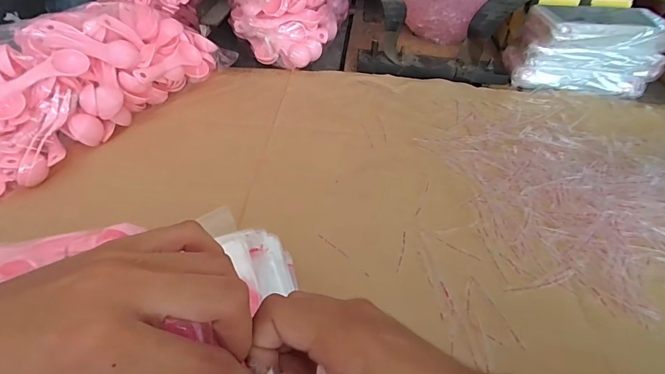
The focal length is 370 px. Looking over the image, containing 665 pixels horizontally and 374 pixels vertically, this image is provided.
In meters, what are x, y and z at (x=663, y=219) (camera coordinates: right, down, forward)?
(0.333, 0.033, 0.373)

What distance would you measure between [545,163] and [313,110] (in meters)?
0.29

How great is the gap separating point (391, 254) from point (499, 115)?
296 millimetres

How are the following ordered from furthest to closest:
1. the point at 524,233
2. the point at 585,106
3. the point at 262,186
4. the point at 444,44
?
the point at 444,44 > the point at 585,106 > the point at 262,186 > the point at 524,233

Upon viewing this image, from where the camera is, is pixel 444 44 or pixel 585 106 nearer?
pixel 585 106

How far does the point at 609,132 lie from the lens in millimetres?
500

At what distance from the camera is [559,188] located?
15.47 inches

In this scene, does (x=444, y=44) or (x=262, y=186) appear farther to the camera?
(x=444, y=44)

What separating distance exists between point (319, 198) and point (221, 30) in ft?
1.38

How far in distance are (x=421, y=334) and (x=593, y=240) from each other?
0.19 meters

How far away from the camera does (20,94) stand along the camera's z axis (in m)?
0.39

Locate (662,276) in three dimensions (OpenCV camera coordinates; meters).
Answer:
(0.299, 0.080, 0.337)

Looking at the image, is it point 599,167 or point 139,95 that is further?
point 139,95

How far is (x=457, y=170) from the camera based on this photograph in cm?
42.2

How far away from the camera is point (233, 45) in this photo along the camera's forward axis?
65.3 centimetres

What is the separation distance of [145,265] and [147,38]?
45.0 centimetres

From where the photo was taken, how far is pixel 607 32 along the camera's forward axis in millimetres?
523

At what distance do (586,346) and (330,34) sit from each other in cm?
53.0

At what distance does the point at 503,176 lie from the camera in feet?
1.36

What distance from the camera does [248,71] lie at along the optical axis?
0.58 meters

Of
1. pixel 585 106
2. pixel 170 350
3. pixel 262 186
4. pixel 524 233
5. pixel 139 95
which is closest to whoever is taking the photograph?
pixel 170 350

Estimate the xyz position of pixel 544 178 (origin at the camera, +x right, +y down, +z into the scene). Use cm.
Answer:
(23.3, -1.0, 40.7)

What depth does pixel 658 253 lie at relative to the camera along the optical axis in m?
0.34
